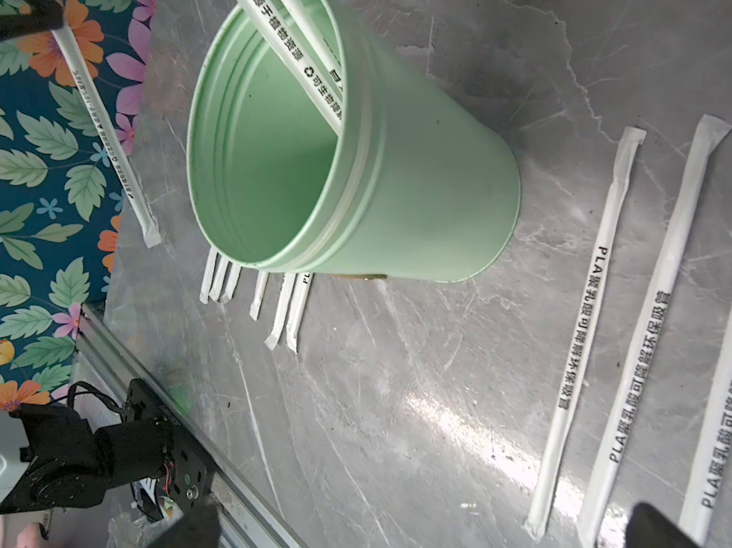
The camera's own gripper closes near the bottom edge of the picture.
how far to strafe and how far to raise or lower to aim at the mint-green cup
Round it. Left 0.01 meters, up 0.05 meters.
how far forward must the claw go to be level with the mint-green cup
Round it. 0.10 meters.
